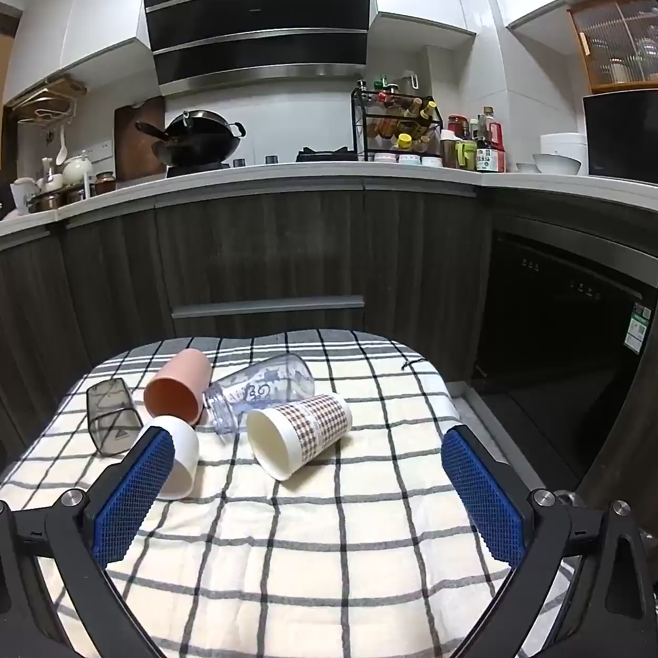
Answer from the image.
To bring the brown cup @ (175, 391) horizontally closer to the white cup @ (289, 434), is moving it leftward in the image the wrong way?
Yes.
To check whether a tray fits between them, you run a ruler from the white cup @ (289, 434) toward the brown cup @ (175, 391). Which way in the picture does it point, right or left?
Left.
